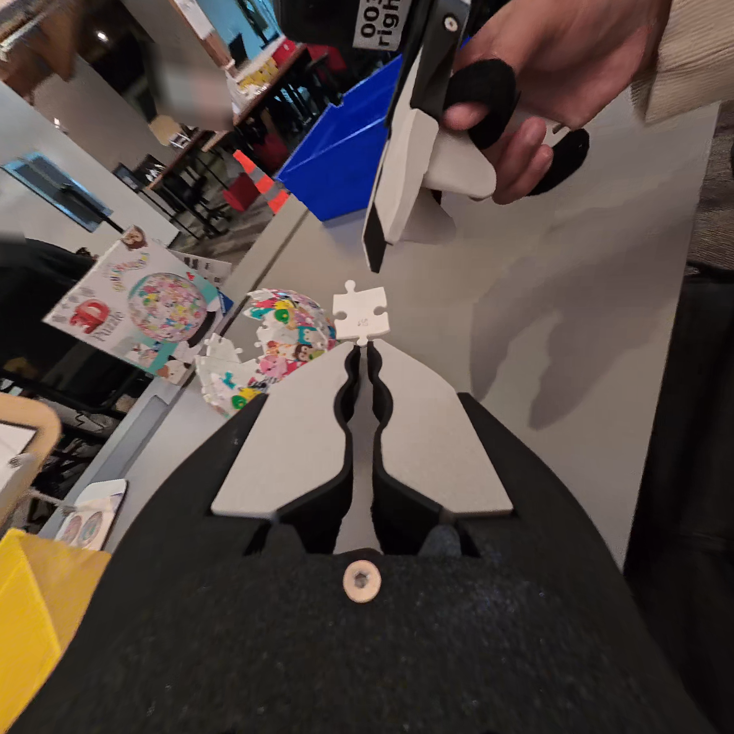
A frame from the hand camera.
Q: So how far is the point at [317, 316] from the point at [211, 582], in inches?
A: About 8.2 in.
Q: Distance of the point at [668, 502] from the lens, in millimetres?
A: About 194 mm.
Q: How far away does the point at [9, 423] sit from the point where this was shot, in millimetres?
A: About 374 mm.
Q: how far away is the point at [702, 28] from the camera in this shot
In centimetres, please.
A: About 14.6 cm.
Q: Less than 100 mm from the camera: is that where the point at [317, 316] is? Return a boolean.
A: False
